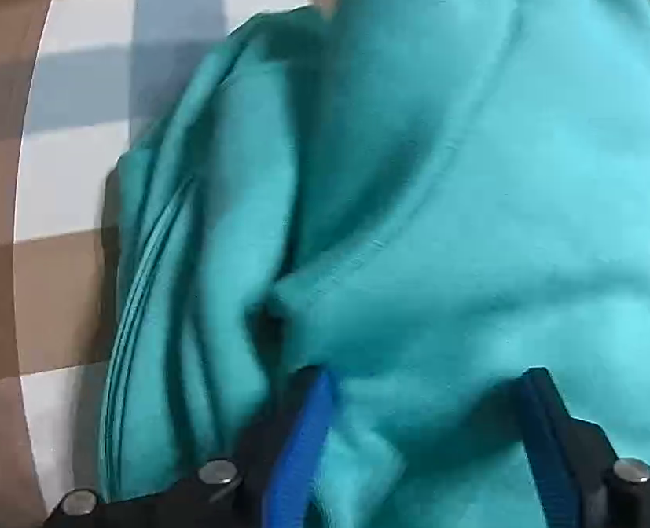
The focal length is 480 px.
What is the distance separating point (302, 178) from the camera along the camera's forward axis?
0.136m

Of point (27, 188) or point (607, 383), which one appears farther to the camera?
point (27, 188)

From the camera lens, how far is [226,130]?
14.3 centimetres

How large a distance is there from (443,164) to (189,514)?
95 millimetres

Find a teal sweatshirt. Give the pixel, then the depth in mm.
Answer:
[484, 163], 116 mm

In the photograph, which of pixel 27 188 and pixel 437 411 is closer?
pixel 437 411

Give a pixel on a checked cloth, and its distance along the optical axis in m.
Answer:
(27, 115), 0.185 m

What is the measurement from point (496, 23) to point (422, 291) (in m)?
0.079

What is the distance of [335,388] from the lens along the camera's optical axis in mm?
114

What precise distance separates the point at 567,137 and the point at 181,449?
13.6 cm

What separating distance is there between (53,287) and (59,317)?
0.012m

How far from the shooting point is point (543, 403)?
0.092 m

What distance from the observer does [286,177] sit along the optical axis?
13.4cm

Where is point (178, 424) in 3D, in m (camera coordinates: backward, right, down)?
(-0.122, -0.041, 0.043)

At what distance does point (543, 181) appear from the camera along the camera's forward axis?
0.117 m

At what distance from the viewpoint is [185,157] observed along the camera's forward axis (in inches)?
6.31

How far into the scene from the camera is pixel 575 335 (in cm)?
11.3

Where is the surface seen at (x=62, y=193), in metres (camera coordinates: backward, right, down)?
(-0.178, -0.111, -0.028)

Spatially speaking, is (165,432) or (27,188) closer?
(165,432)
